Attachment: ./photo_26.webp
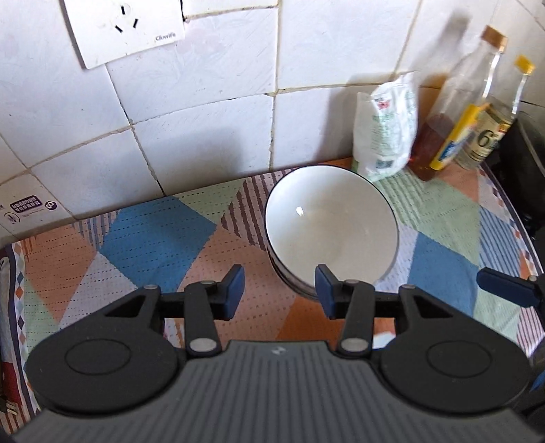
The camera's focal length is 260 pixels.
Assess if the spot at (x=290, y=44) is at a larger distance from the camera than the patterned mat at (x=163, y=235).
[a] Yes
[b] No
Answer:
[b] No
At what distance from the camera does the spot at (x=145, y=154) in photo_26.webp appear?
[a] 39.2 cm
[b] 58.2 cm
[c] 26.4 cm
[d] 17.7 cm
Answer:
[c] 26.4 cm
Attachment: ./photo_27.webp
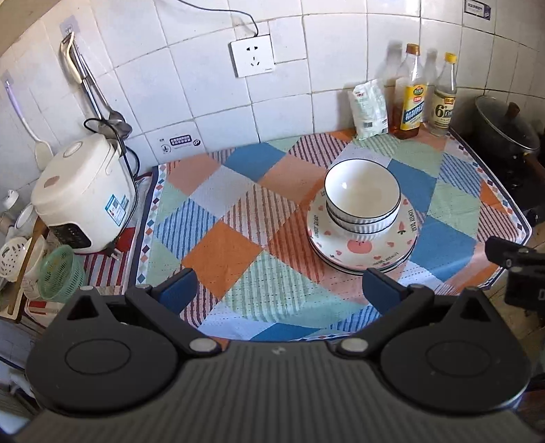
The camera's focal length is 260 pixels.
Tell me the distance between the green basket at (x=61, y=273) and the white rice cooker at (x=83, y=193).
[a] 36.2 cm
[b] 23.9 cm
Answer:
[b] 23.9 cm
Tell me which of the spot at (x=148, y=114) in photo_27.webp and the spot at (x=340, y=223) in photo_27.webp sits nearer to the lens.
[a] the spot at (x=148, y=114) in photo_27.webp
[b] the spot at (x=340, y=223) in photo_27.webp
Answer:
[b] the spot at (x=340, y=223) in photo_27.webp
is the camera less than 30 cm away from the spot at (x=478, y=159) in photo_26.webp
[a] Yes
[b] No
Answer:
[b] No
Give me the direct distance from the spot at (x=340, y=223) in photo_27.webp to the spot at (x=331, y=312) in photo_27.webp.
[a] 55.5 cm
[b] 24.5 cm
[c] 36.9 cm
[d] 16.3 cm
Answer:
[d] 16.3 cm
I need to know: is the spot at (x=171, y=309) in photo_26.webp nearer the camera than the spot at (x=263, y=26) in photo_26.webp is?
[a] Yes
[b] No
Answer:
[a] Yes
